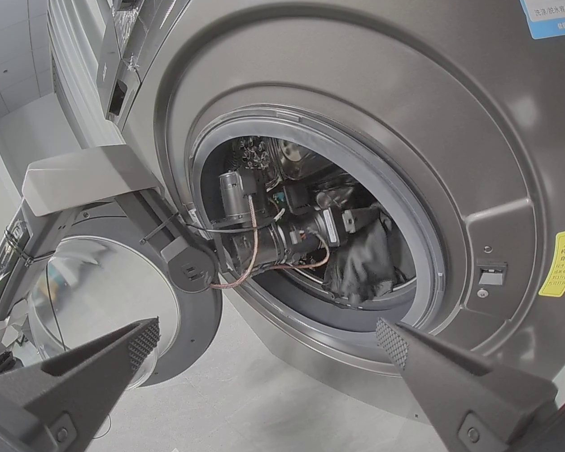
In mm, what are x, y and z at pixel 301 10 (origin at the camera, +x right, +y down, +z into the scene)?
(13, -116, 97)

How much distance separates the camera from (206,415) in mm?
576

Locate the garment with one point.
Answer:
(370,258)

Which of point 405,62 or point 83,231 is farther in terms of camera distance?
point 83,231

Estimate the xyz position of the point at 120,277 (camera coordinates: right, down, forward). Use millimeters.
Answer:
(-284, 97, 354)

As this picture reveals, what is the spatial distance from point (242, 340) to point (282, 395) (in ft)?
0.935

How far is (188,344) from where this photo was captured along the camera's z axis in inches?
16.78

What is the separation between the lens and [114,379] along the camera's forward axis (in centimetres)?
6.3

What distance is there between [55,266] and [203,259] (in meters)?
0.309

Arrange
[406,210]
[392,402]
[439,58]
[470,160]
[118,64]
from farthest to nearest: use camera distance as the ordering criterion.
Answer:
[392,402] → [118,64] → [406,210] → [470,160] → [439,58]

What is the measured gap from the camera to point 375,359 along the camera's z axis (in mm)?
303

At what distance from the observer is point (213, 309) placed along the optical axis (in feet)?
1.382

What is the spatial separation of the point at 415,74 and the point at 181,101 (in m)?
0.220

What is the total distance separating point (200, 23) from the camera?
0.422ft

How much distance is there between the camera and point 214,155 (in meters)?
0.248

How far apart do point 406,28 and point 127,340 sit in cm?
17.9

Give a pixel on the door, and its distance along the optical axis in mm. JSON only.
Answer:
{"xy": [101, 289], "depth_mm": 348}

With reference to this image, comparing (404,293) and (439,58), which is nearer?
(439,58)

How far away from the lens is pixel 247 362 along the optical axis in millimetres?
710
